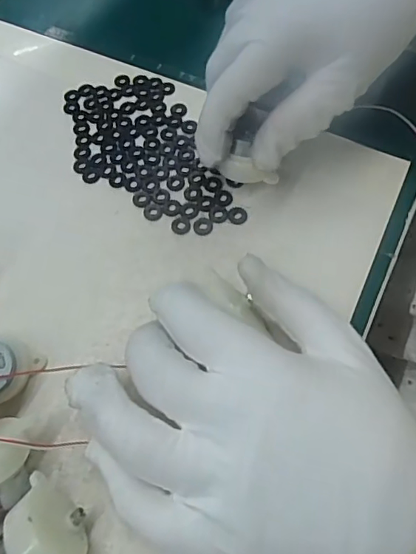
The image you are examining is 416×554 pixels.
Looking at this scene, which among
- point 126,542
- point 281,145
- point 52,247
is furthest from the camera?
point 52,247

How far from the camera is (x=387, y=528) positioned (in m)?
0.202

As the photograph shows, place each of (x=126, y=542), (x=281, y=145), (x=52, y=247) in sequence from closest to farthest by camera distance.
(x=126, y=542)
(x=281, y=145)
(x=52, y=247)

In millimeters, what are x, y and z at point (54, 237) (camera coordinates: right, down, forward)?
(-87, -24, 286)

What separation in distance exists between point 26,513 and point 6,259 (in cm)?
12.9

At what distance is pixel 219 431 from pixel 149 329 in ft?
0.177

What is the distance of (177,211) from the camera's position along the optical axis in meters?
0.289

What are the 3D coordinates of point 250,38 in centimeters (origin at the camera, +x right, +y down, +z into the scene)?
(2.1, -11.9, 23.5)

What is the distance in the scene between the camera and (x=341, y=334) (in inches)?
9.09

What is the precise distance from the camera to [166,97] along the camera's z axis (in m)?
0.321

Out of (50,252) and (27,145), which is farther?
(27,145)

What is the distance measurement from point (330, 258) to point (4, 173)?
19.9 centimetres

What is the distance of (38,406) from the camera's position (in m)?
0.250

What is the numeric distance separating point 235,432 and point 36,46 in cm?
30.2

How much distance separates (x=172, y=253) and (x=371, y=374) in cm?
11.8

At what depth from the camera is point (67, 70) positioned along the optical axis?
33.6cm

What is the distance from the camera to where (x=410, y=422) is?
21.0 cm

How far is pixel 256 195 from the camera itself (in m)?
0.290

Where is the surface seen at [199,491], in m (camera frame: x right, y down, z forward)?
(-0.003, 0.076, 0.205)

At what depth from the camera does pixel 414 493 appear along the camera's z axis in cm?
20.4

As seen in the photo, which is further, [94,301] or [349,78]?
[94,301]

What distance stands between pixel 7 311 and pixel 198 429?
0.125 m

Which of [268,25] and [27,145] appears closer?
[268,25]
